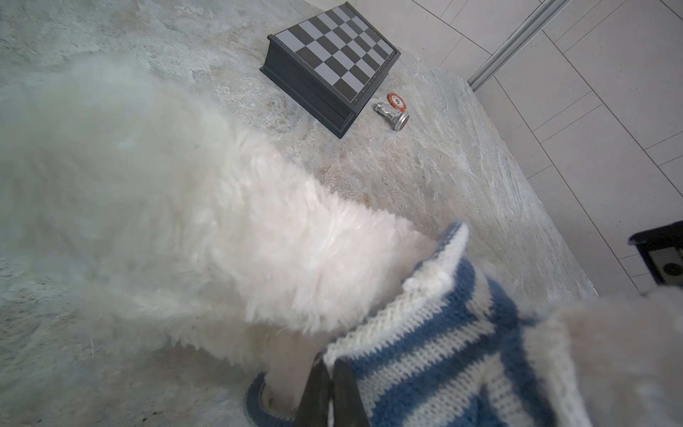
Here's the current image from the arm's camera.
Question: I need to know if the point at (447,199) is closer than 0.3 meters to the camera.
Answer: no

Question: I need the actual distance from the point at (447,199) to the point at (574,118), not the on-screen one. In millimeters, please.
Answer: approx. 485 millimeters

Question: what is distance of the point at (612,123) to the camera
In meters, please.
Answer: approx. 0.519 meters

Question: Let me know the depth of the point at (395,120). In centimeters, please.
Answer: approx. 37.4 centimeters

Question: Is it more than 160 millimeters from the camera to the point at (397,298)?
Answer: no

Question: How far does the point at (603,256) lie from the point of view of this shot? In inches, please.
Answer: approx. 21.2 inches

